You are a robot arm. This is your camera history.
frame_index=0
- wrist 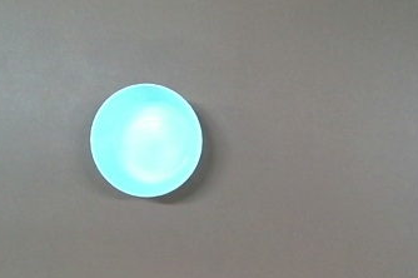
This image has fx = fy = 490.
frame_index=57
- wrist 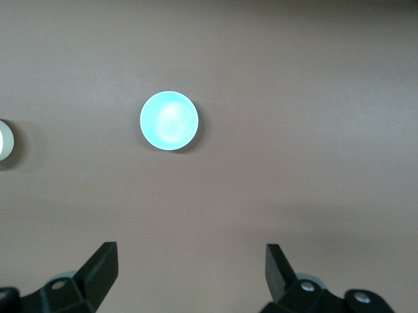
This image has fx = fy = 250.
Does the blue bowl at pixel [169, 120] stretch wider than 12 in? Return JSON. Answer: {"value": false}
